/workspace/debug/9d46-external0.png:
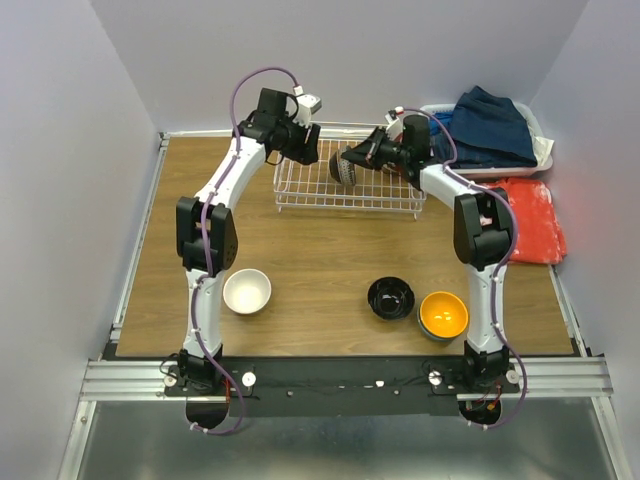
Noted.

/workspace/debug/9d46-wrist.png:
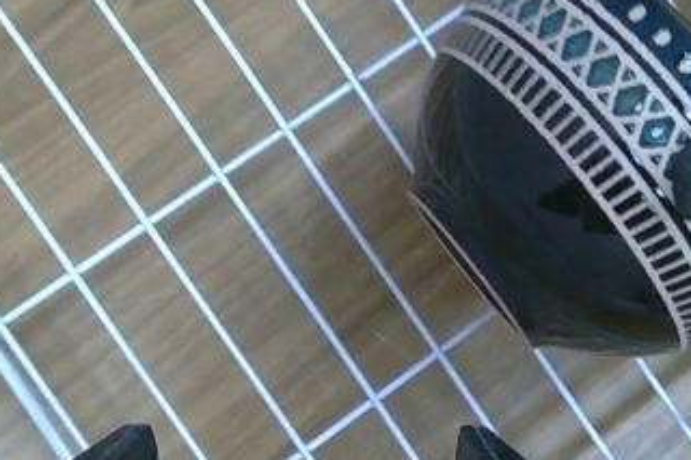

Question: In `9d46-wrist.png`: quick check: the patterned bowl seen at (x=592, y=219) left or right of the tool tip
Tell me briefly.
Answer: Should be right.

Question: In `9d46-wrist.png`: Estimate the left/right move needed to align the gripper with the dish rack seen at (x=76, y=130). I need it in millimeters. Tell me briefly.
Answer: Roughly 87 mm left for the dish rack seen at (x=76, y=130).

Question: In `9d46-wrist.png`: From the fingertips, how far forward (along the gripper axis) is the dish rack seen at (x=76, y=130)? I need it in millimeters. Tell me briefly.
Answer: Close to 168 mm.

